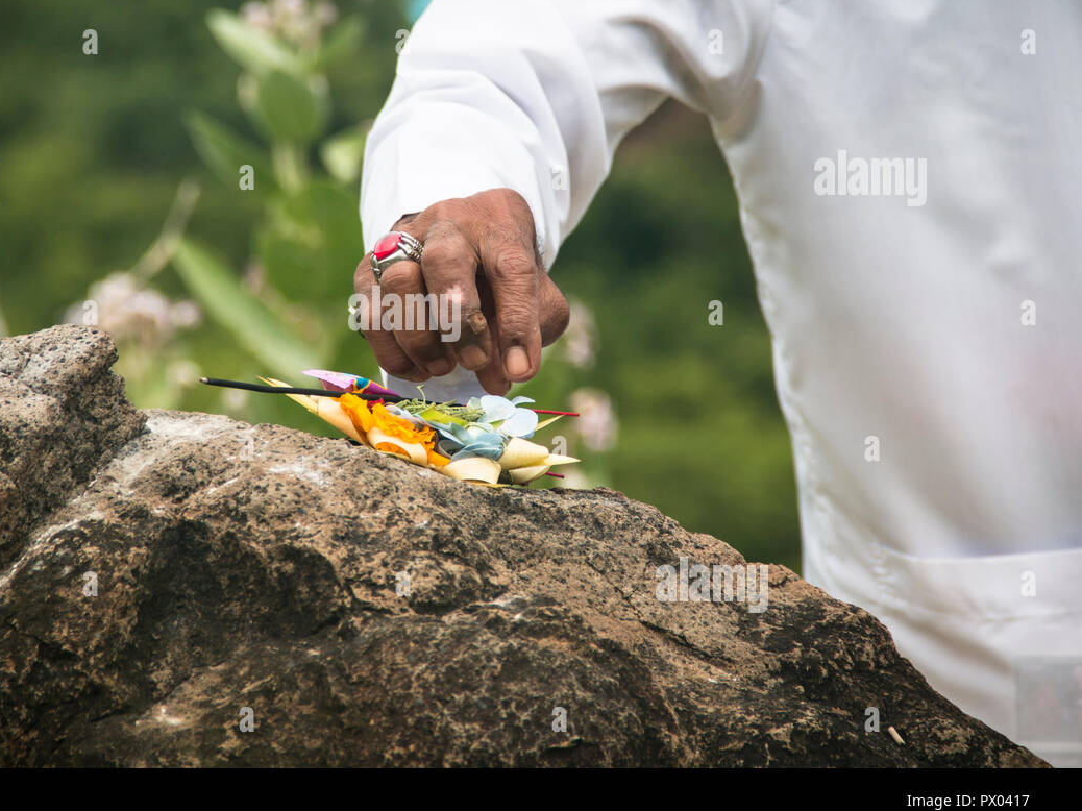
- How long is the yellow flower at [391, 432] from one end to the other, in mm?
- ~54 millimeters
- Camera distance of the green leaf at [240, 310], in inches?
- ~45.3 inches
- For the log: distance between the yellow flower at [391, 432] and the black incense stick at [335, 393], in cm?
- ~3.5 centimeters
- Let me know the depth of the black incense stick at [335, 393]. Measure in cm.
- ~78.5 centimeters
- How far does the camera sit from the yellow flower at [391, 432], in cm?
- ~76.7 centimeters
